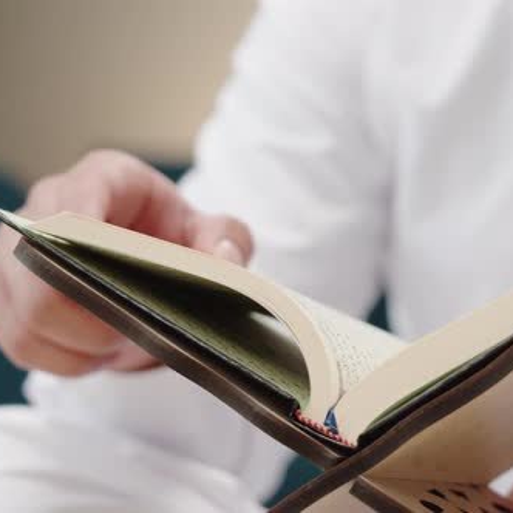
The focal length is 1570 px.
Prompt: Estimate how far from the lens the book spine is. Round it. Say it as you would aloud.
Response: fifty-three centimetres

